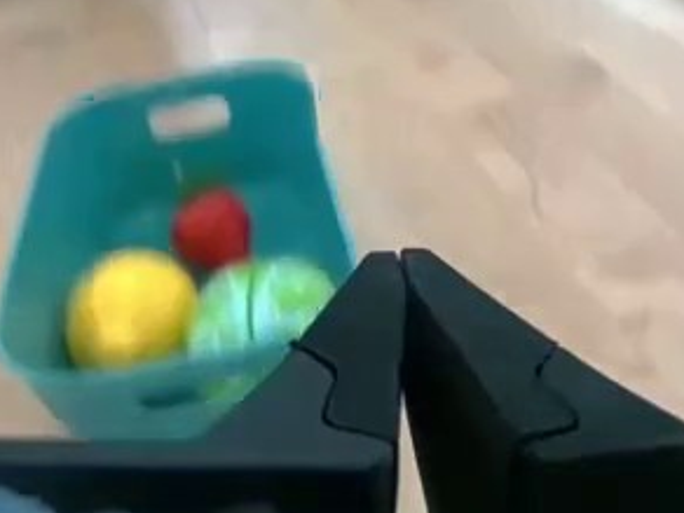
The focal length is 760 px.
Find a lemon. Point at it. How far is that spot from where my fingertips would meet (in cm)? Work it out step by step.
Where the fingertips would meet: at (395, 280), depth ≈ 10.9 cm
Lemon: at (127, 312), depth ≈ 22.9 cm
Forward = object depth − fingertip depth = 22.9 − 10.9 = 12.0 cm
Right of the fingertips ≈ -6.9 cm
Down from the fingertips ≈ 3.0 cm
Distance = √(forward² + right² + down²) = √(12.0² + (-6.9)² + 3.0²) = 14.2 cm
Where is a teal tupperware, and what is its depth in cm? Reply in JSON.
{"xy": [118, 174], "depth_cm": 31.8}
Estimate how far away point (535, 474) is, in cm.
5.5
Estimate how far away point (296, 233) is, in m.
0.31
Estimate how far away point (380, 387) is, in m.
0.07
